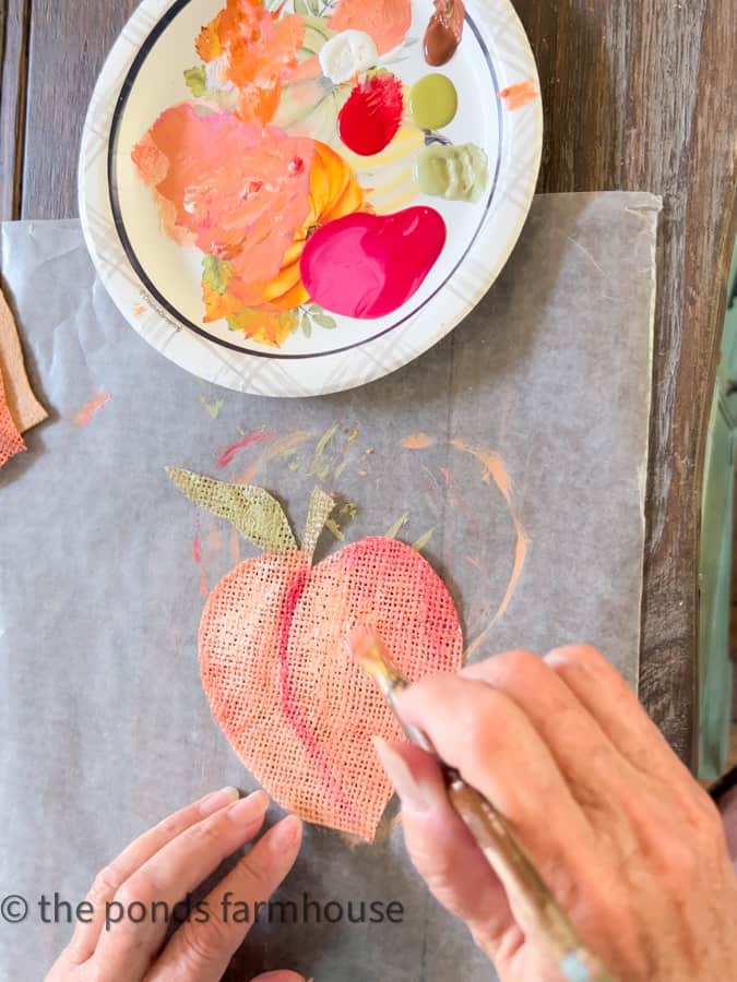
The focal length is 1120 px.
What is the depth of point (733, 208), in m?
0.40
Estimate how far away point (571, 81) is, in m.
0.41
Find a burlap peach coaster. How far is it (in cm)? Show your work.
Location: (310, 657)
Endpoints: (271, 497), (343, 830)
Span in pixels = √((343 - 271)² + (830 - 497)²) = 341 px
True span ≈ 13.0 cm
Distance = focal length · true span / span in pixels = 1120 · 13.0 / 341 = 42.7 cm
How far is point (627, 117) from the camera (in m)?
0.41
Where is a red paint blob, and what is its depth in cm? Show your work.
Location: (371, 261)
Endpoints: (306, 287), (444, 230)
Span in pixels = √((444 - 306)² + (287 - 230)²) = 149 px
True span ≈ 5.5 cm
Distance = focal length · true span / span in pixels = 1120 · 5.5 / 149 = 41.3 cm
